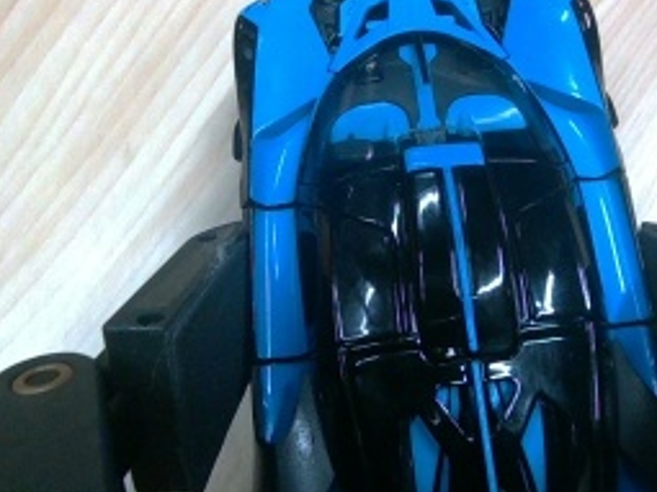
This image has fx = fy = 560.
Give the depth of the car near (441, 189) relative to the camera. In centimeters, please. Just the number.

7.9

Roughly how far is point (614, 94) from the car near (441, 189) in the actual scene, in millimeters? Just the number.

84

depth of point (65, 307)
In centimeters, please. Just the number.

13.6

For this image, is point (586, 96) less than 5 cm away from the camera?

No

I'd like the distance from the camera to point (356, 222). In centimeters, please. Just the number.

8.2

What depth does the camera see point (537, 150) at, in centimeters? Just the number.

8.2

